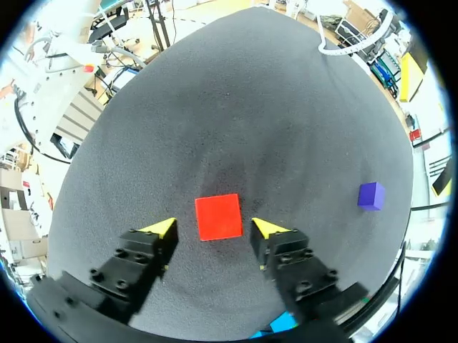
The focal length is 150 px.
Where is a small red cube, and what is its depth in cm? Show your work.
Position in the image: (218, 214)
Edges: (196, 220), (240, 214)
Size in pixels = √((240 − 196)² + (220 − 214)²) = 44 px
True size ≈ 3.0 cm
Depth = focal length × true size ÷ size in pixels = 150 × 3.0 ÷ 44 = 10.2 cm
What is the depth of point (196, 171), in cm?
13.2
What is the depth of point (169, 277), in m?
0.112
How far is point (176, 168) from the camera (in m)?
0.132
